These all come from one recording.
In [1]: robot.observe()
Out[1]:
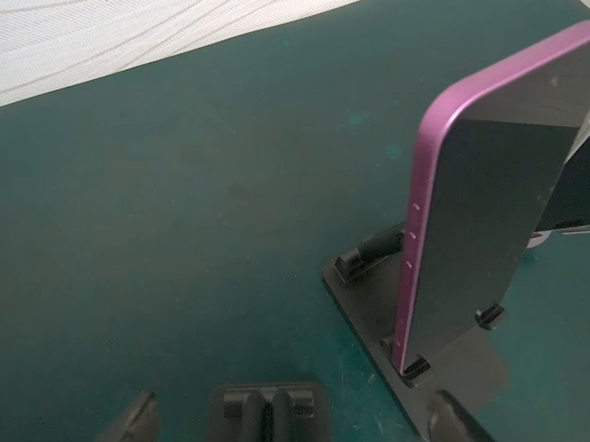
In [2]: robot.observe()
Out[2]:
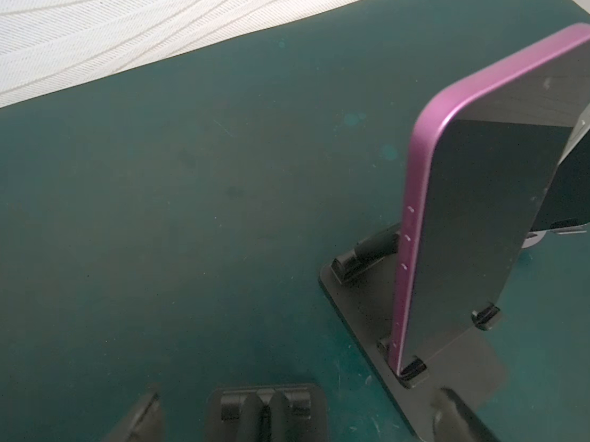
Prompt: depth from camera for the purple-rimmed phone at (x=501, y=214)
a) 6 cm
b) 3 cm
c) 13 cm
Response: c

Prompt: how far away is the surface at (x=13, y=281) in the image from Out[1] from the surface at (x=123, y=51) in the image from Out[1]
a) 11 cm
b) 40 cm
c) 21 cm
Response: c

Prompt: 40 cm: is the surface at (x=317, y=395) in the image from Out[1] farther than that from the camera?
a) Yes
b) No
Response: b

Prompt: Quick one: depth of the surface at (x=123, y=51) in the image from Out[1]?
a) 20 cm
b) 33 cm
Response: b

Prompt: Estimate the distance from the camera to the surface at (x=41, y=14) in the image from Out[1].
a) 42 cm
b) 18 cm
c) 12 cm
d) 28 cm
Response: d

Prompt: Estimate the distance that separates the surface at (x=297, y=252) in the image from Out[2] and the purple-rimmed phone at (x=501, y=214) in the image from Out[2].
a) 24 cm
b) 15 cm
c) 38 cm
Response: b

